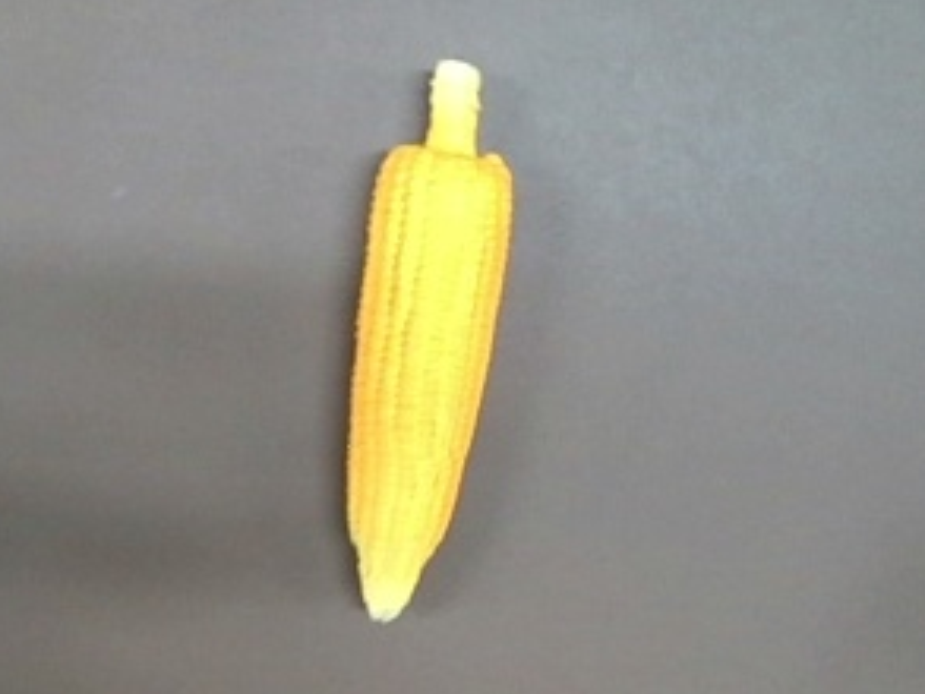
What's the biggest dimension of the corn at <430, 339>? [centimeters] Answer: approximately 20.9 centimeters
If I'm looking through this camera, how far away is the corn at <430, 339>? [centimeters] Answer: approximately 43.6 centimeters
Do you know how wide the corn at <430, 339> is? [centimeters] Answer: approximately 5.0 centimeters
